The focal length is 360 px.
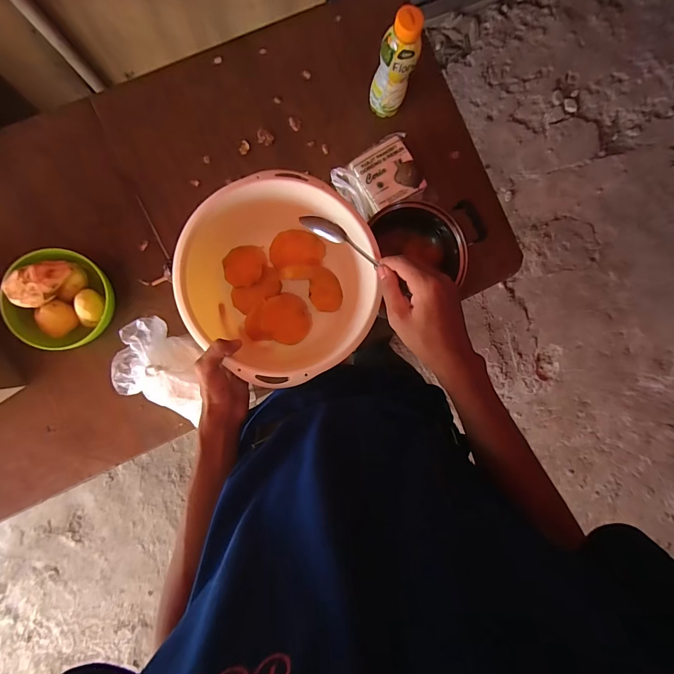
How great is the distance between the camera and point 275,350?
20.38 inches

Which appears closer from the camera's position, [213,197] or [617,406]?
[213,197]

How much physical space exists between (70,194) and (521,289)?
1.477 meters

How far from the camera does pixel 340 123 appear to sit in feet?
2.216

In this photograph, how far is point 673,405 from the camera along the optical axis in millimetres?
1476

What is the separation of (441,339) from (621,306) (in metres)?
1.594

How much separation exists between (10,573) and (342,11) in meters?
1.975

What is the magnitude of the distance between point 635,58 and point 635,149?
1.183 ft

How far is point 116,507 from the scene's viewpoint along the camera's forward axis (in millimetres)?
1320

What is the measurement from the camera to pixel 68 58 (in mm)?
1004

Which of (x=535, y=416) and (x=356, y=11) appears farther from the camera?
(x=535, y=416)

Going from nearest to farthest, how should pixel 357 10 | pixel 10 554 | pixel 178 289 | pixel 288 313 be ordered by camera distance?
pixel 178 289, pixel 288 313, pixel 357 10, pixel 10 554

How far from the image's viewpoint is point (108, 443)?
0.634 meters

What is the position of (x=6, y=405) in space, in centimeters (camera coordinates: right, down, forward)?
(-55.6, 11.5, 60.9)

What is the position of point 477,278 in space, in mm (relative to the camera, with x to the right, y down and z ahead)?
(282, -117, 713)

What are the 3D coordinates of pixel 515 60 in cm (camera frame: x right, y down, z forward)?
(73.8, -113.8, 149.3)

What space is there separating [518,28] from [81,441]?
209.1 centimetres

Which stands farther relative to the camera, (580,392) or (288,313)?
(580,392)

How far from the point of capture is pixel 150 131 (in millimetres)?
650

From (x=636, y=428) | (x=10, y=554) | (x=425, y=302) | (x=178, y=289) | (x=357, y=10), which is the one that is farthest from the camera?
(x=636, y=428)

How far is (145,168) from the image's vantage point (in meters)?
0.649

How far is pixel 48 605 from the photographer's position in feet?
4.247

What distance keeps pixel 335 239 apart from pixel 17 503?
0.681m
